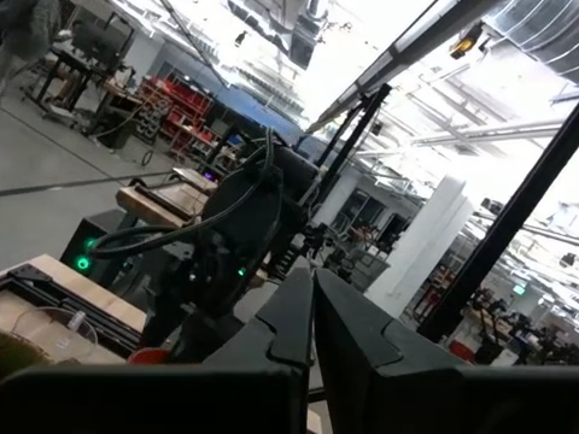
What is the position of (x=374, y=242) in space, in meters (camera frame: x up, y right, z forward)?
(-0.336, 1.100, 5.084)

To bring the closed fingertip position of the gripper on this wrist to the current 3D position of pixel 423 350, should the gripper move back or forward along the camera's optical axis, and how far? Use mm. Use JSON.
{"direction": "back", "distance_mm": 47}

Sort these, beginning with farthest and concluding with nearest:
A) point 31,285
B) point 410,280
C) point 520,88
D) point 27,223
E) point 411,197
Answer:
point 411,197 → point 410,280 → point 520,88 → point 27,223 → point 31,285

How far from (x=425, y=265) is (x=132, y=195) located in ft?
11.408

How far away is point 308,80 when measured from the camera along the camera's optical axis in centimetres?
516.1

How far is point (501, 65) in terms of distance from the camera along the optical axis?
3.330 meters

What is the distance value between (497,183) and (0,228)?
4663 mm

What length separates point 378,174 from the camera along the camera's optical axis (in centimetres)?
524.4

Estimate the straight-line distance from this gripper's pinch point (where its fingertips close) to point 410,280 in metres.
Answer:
4.500

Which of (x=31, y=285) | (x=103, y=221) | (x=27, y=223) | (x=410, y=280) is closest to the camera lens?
(x=31, y=285)

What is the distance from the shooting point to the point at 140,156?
18.119 feet

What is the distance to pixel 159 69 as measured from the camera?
17.543 ft

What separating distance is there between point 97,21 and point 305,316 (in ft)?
20.025

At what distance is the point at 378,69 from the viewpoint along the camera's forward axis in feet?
9.834

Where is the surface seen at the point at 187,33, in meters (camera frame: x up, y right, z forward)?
(2.427, -1.346, 5.124)

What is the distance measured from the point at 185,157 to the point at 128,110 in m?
1.005

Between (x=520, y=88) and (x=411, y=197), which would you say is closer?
(x=520, y=88)

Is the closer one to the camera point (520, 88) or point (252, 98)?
point (520, 88)

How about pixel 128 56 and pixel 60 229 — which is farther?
pixel 128 56

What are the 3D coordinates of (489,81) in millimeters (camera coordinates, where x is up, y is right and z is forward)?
(1263, 1857, 3651)

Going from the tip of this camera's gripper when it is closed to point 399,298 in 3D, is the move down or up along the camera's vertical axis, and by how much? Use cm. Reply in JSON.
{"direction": "down", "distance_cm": 88.7}

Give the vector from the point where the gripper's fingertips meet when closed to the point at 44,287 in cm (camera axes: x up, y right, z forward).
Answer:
(-11.9, -49.3, 64.6)

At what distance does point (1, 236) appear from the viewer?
246.8 cm

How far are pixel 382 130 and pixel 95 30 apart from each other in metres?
3.979

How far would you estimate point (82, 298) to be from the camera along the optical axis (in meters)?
0.803

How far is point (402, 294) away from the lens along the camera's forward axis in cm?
436.4

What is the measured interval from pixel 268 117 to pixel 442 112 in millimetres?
2210
